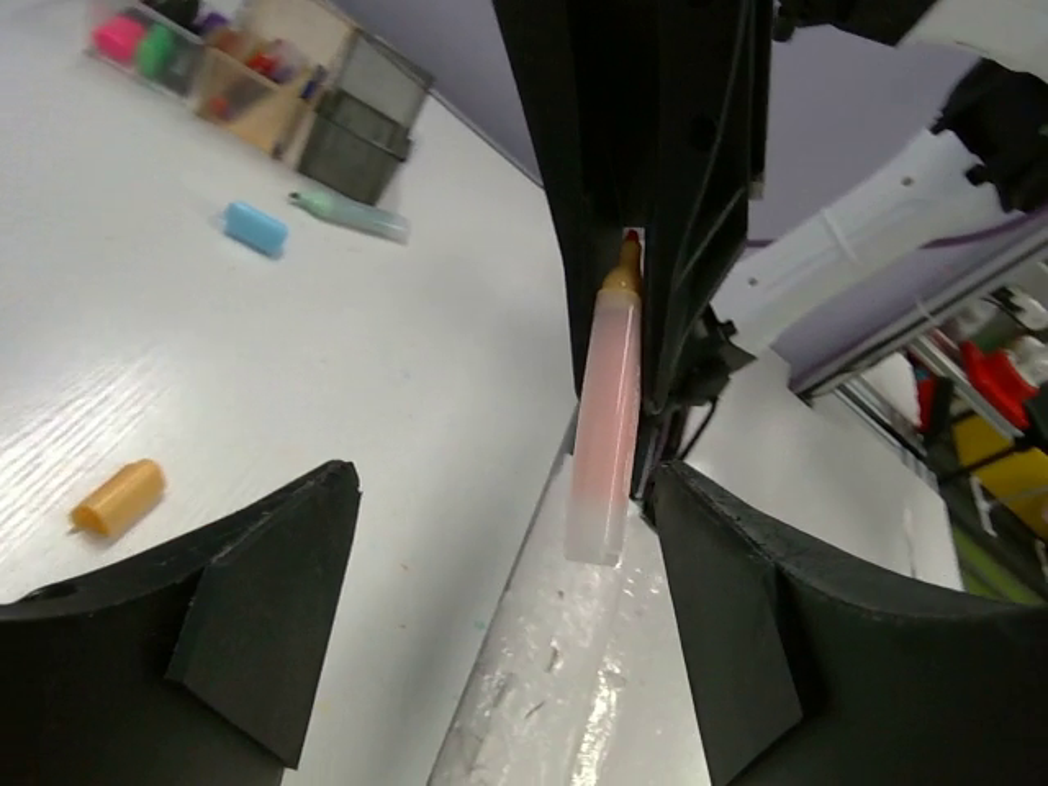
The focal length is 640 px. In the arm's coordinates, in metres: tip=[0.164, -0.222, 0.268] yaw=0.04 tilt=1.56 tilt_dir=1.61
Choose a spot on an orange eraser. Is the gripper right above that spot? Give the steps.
Orange eraser: at (118, 496)
Where the gripper would land: (247, 707)
Error right in the picture ~ -0.091 m
Error up in the picture ~ 0.083 m
Picture right, in the arm's axes = (cos(yaw), sin(yaw)) = (cos(0.04), sin(0.04)) = (0.999, 0.040)
Picture up, in the arm's axes = (-sin(yaw), cos(yaw)) = (-0.040, 0.999)
Move = error right * picture right + error up * picture up = -0.091 * (0.999, 0.040) + 0.083 * (-0.040, 0.999) = (-0.094, 0.079) m
Target = tip + move = (0.164, -0.222) + (-0.094, 0.079) = (0.070, -0.143) m
Length of the move = sqrt((-0.094)**2 + 0.079**2) = 0.123 m
Lined up (within 0.02 m)? 0.123 >= 0.02, so no
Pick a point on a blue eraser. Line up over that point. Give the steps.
Blue eraser: at (254, 228)
Where the gripper would land: (247, 707)
Error right in the picture ~ -0.083 m
Error up in the picture ~ 0.311 m
Picture right, in the arm's axes = (cos(yaw), sin(yaw)) = (cos(0.04), sin(0.04)) = (0.999, 0.040)
Picture up, in the arm's axes = (-sin(yaw), cos(yaw)) = (-0.040, 0.999)
Move = error right * picture right + error up * picture up = -0.083 * (0.999, 0.040) + 0.311 * (-0.040, 0.999) = (-0.095, 0.307) m
Target = tip + move = (0.164, -0.222) + (-0.095, 0.307) = (0.069, 0.085) m
Length of the move = sqrt((-0.095)**2 + 0.307**2) = 0.321 m
Lined up before moving (within 0.02 m)? 0.321 >= 0.02, so no
